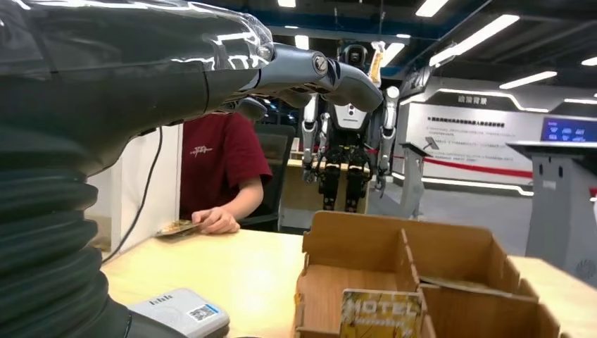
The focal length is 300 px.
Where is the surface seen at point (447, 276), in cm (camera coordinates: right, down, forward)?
(15.8, 11.2, 32.3)

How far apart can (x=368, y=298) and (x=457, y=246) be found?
165 millimetres

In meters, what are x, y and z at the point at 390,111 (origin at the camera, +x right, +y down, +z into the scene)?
(0.633, -0.422, 2.116)

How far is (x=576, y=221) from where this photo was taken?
1.18m

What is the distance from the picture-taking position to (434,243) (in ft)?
1.04

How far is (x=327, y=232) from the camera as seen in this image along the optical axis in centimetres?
32.2

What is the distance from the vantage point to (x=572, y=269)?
1182mm

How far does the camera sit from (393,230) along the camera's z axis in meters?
0.32

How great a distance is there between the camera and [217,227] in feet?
2.00

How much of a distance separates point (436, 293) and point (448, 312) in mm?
20

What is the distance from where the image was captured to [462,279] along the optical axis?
0.32 metres

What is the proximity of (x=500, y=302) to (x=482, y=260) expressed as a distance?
7.8 centimetres

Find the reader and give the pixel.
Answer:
[179, 314]

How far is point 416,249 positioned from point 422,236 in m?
0.02

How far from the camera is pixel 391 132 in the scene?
2.11 meters
